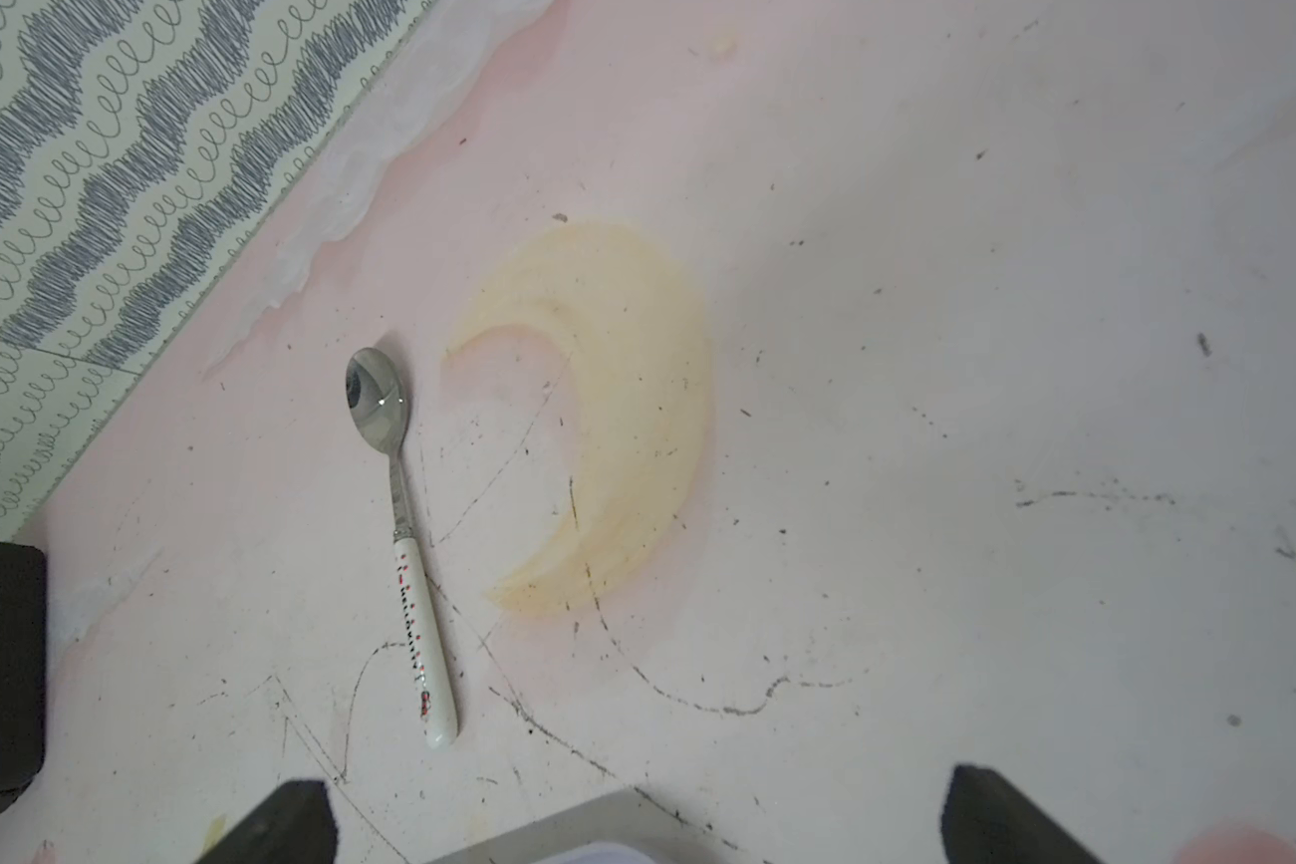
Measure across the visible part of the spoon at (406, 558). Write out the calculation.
True size ~ 17.4 cm
Opposite edges: (367, 348), (442, 747)
Apparent size = sqrt((442 - 367)**2 + (747 - 348)**2) = 406 px
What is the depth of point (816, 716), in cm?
18.8
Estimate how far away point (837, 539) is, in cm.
19.5
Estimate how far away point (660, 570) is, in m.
0.227
